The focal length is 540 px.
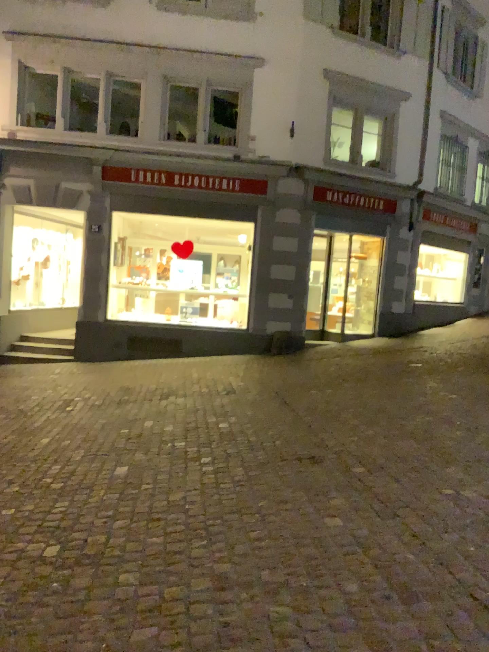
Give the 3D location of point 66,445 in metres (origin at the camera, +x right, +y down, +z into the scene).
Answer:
(-1.47, 1.05, 4.50)

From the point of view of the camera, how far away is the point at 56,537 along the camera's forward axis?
2.91 meters

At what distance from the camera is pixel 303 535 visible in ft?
9.23

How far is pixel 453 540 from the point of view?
8.77 ft

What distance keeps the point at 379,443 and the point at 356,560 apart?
1.94 meters

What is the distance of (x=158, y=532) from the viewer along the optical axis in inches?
115

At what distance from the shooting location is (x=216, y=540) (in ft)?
9.20

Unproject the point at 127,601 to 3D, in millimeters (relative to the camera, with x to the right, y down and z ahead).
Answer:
(-488, 1185, 2277)

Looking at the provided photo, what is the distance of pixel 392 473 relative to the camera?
365 cm

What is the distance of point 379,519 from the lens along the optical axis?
2945 mm

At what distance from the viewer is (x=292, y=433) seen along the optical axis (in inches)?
188

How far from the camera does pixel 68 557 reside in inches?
106

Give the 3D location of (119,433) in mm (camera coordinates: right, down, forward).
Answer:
(-1099, 1013, 4816)

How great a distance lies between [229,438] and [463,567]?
2.50 m

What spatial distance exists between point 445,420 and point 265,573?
121 inches
